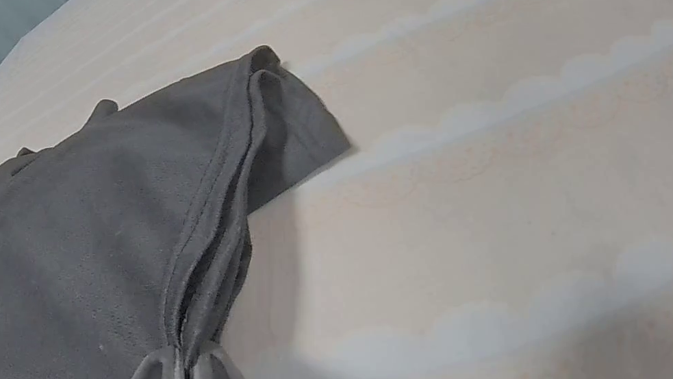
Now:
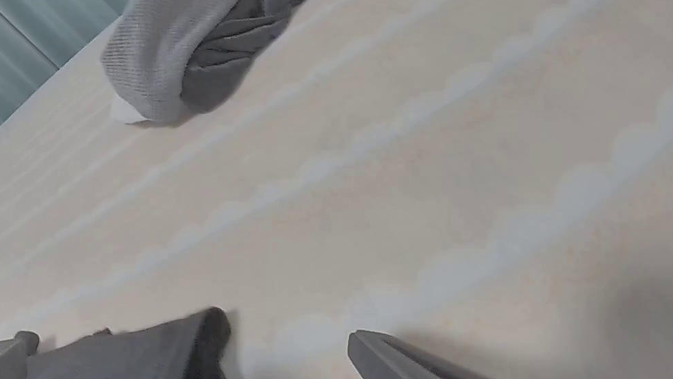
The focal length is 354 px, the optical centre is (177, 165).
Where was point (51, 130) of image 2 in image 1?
[99, 15]
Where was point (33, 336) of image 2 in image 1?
[112, 103]
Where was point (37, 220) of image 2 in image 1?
[96, 63]
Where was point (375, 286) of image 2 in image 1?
[402, 16]
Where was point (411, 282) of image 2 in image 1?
[426, 11]
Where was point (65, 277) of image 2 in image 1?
[136, 78]
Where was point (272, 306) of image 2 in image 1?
[331, 37]
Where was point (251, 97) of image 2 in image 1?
out of view
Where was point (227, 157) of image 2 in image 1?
out of view
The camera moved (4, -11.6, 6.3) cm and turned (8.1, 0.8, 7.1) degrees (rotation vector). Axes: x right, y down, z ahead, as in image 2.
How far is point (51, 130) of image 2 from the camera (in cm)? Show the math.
Same point in image 1: (99, 15)
Lens distortion: too large to triangulate
Estimated depth ≈ 64.6 cm
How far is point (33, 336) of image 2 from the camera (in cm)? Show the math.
Same point in image 1: (112, 103)
Lens distortion: too large to triangulate
Estimated depth ≈ 21.9 cm
